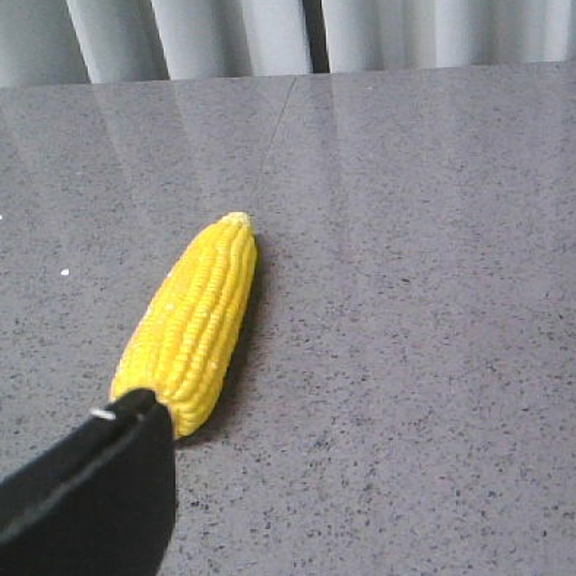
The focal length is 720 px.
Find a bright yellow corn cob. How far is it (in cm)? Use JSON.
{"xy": [182, 345], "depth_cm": 35.5}
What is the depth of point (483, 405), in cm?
36.9
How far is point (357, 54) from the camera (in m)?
0.77
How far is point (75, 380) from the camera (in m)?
0.40
